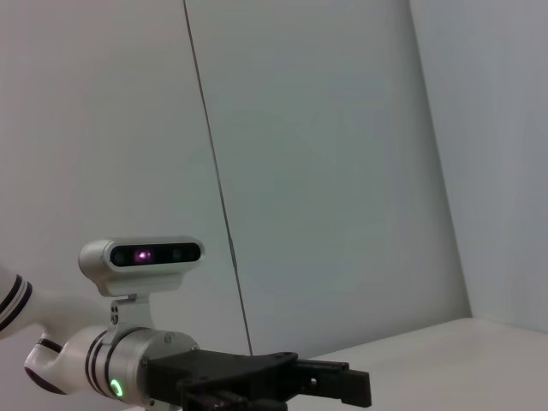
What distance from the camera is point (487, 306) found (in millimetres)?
819

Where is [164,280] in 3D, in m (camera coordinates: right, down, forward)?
(-0.089, 0.057, 0.405)

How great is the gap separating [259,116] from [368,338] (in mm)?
394

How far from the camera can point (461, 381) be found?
2.014 ft

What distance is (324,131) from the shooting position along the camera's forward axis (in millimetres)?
825

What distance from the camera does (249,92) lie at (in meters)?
0.798

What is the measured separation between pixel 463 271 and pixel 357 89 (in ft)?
1.135

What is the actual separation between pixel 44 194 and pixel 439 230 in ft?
2.014

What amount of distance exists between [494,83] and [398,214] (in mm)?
250

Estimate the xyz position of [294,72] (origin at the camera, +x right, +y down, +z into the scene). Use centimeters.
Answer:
(2.4, -21.1, 81.6)

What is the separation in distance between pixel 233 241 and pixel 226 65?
267mm

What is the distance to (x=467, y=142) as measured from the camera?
2.572ft

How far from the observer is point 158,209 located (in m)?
0.761

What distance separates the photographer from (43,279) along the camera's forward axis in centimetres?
72.3

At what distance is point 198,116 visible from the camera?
0.778m

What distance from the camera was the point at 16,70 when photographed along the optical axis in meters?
0.723

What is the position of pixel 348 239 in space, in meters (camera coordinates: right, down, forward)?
(0.110, 0.052, 0.832)
